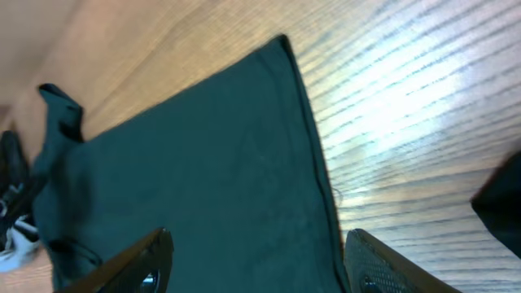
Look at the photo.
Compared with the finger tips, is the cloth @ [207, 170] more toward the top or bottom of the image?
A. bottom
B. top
B. top
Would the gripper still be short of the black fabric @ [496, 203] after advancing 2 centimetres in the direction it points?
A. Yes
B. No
A. Yes
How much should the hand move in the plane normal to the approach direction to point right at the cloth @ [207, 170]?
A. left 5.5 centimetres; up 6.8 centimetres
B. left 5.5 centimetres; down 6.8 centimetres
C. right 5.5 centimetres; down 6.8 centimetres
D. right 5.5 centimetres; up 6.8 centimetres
B. left 5.5 centimetres; down 6.8 centimetres
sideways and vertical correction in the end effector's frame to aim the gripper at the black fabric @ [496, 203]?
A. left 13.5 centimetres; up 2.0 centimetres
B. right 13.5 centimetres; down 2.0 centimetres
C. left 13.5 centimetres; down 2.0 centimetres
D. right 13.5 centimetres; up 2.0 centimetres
B. right 13.5 centimetres; down 2.0 centimetres
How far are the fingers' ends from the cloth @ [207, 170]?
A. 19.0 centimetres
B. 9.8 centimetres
A. 19.0 centimetres
